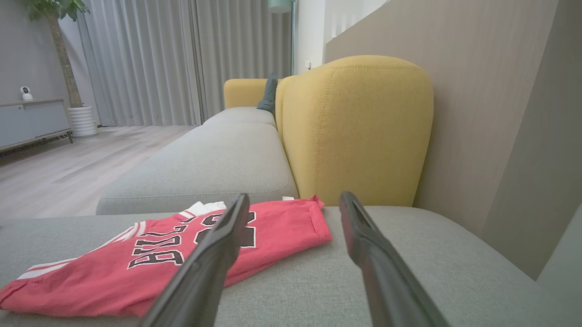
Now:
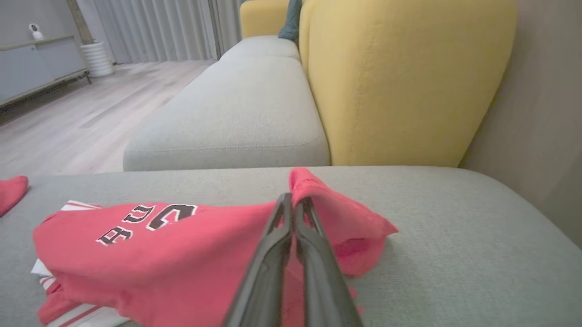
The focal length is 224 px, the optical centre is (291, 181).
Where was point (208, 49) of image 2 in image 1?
[193, 117]
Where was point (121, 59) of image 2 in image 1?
[106, 122]
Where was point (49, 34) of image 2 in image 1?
[39, 96]
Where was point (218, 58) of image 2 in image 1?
[201, 124]
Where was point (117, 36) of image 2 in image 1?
[107, 102]
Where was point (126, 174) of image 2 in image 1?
[99, 216]
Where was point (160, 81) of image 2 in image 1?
[143, 142]
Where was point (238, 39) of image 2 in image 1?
[221, 109]
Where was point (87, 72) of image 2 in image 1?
[70, 132]
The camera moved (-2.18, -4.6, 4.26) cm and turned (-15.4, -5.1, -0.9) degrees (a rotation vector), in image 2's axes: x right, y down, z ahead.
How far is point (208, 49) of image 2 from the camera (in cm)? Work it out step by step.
In image 1: (193, 117)
Lens distortion: small
With the camera's turn undone = (193, 117) rotated by (15.4, 5.1, 0.9) degrees = (207, 47)
Disparity in y = 47 - 49 = -2 px, too small to triangulate
Depth by eye ≈ 317.0 cm
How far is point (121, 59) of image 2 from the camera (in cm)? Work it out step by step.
In image 1: (106, 122)
Lens distortion: small
With the camera's turn undone = (106, 122) rotated by (15.4, 5.1, 0.9) degrees = (120, 55)
Disparity in y = 55 - 59 = -4 px, too small to triangulate
Depth by eye ≈ 323.6 cm
